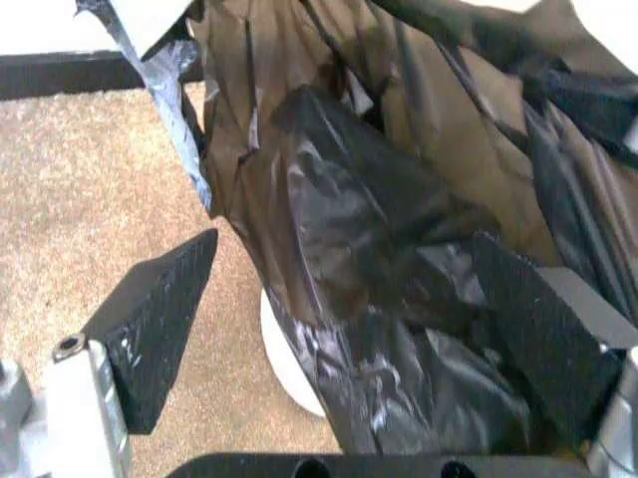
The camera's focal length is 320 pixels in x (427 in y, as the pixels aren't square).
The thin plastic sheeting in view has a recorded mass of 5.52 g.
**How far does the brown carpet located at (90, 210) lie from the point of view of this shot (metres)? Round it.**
Approximately 0.40 m

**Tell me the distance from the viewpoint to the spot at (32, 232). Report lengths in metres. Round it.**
Approximately 0.37 m

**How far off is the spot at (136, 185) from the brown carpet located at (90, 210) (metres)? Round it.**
Approximately 0.06 m

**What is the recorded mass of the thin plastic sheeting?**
The recorded mass of the thin plastic sheeting is 5.52 g.

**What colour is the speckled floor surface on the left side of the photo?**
Tan or light brown

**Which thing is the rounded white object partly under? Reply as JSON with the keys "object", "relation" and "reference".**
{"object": "rounded white object", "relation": "partly under", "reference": "plastic bag"}

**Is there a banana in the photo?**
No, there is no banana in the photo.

